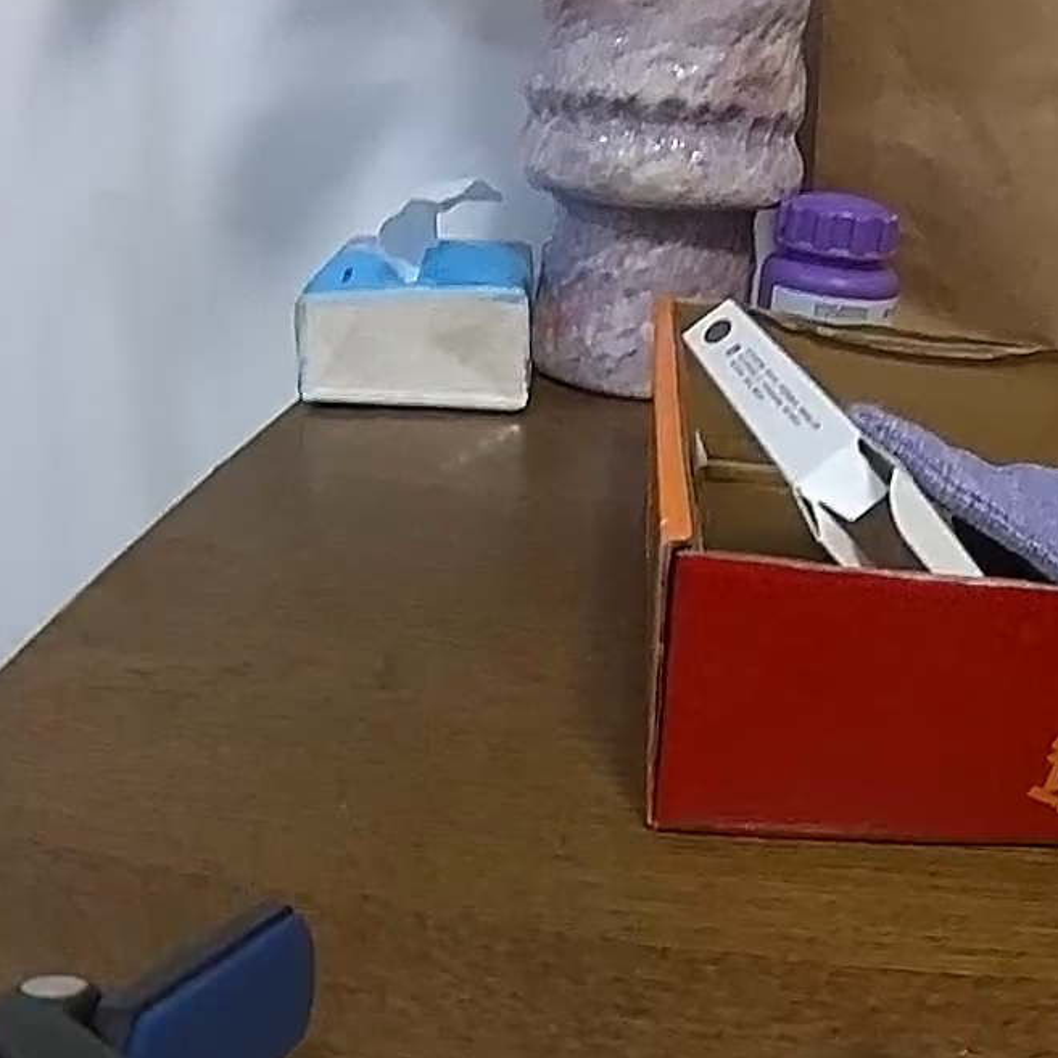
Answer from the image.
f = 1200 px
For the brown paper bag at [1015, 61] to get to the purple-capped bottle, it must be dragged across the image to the left.
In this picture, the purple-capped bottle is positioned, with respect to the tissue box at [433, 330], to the right.
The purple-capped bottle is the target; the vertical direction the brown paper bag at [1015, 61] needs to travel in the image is down.
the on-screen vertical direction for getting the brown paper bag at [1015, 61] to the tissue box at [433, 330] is down
